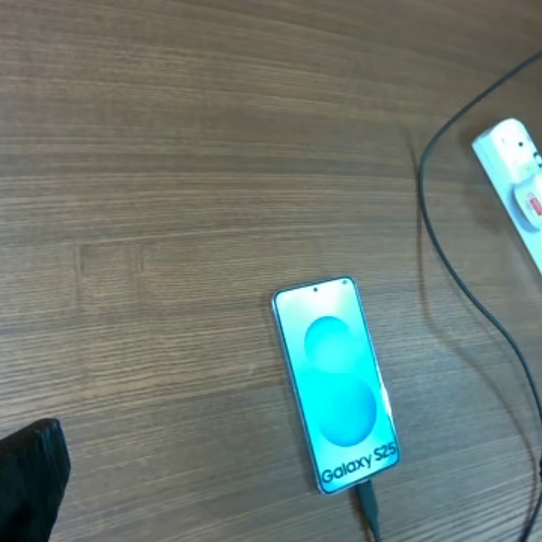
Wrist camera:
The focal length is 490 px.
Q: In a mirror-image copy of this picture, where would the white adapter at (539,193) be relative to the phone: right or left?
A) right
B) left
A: B
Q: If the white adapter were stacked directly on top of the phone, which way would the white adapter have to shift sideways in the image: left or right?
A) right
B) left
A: B
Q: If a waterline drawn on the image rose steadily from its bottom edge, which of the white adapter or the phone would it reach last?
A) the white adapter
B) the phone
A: A
